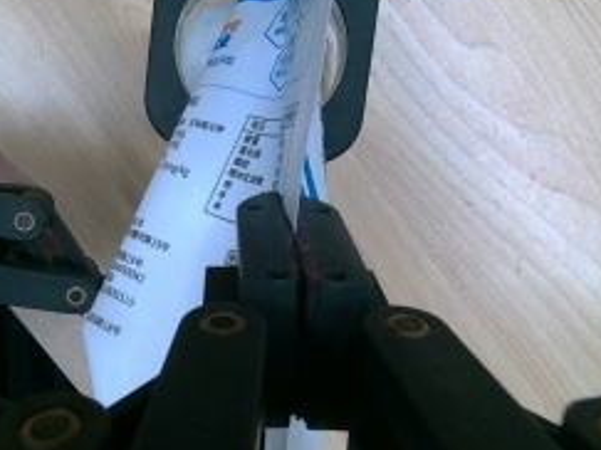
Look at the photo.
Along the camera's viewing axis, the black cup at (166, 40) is 0.17 meters out.
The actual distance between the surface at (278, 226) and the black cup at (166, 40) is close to 0.11 meters.
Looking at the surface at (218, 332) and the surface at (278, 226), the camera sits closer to the surface at (218, 332).
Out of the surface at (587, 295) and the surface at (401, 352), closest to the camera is the surface at (401, 352).
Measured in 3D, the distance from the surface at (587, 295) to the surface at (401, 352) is 0.25 meters.
